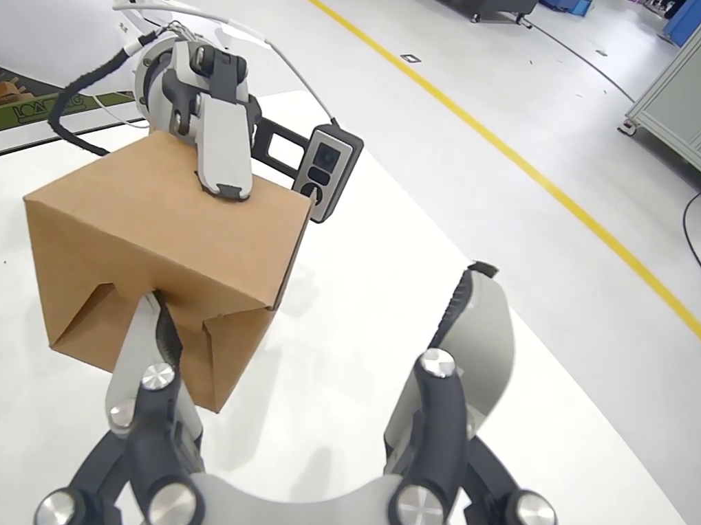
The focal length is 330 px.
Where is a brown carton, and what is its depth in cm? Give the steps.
Pixel: (131, 225)
Endpoints: (26, 210), (277, 305)
Span in the image = √((277 - 26)² + (305 - 210)²) = 268 px
Physical span ≈ 8.5 cm
Depth = focal length × physical span / span in the image = 330 × 8.5 / 268 = 10.5 cm
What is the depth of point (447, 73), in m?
1.934
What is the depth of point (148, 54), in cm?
21.1
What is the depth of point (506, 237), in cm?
136.1
